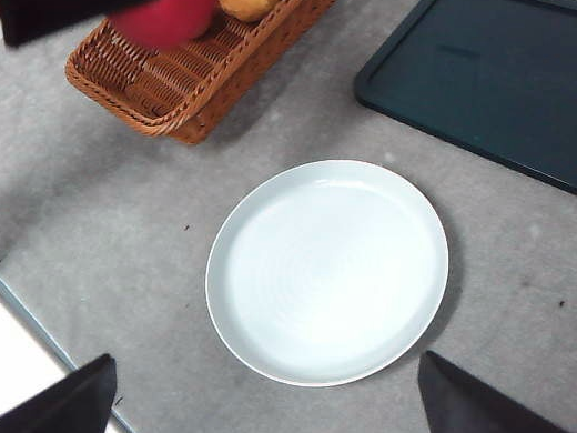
sideways and up-down fingertip shift to the tomato (millimeters; positive means right and up):
(-52, 94)
distance from fingertips to the white plate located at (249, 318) (millimeters):
270
fingers to the tomato forward along the gripper's pointing direction (millimeters):
194
